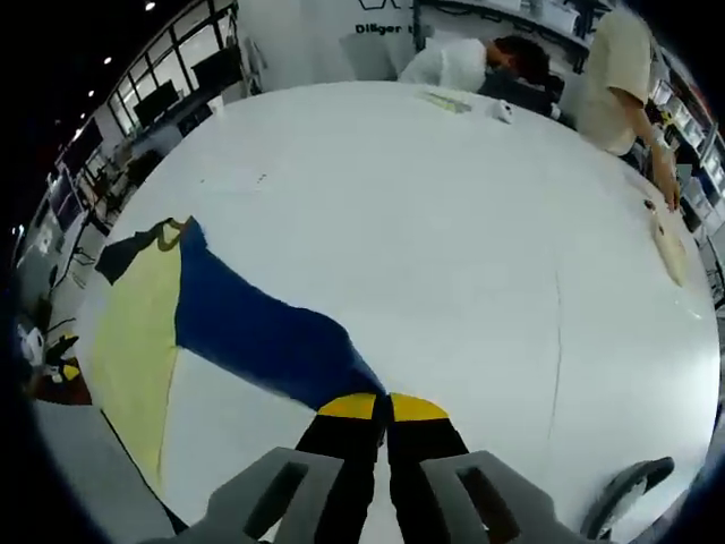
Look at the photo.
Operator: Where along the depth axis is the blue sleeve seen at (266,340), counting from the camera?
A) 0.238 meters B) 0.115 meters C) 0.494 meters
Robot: A
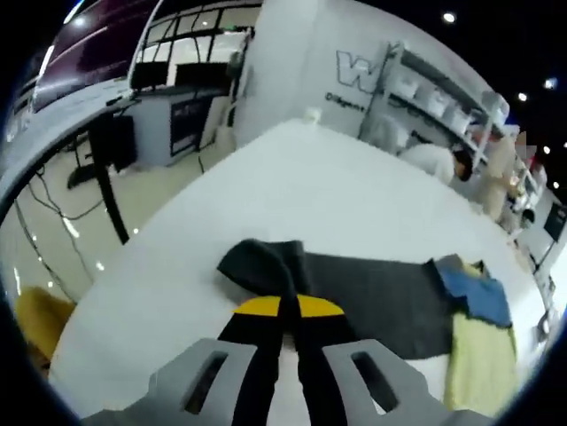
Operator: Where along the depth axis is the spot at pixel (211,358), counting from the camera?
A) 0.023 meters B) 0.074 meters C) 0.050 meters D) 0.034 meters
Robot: C
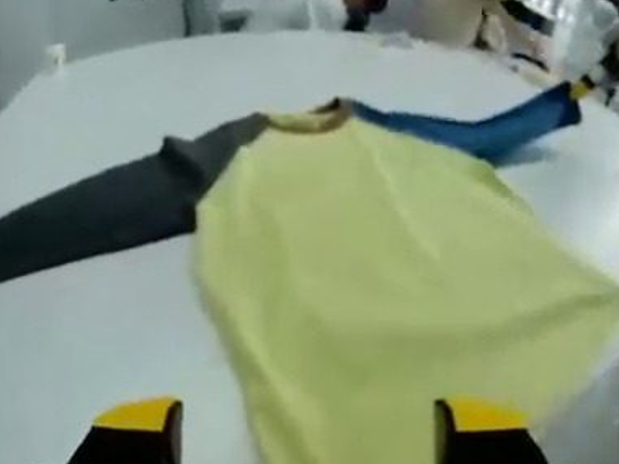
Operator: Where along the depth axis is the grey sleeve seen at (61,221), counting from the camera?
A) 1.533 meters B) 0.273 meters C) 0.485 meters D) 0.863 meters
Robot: B
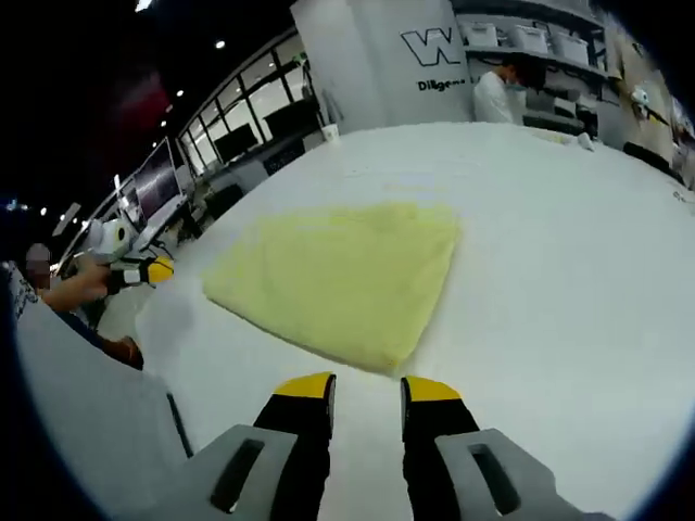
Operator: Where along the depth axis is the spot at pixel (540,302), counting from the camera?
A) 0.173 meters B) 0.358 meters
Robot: A
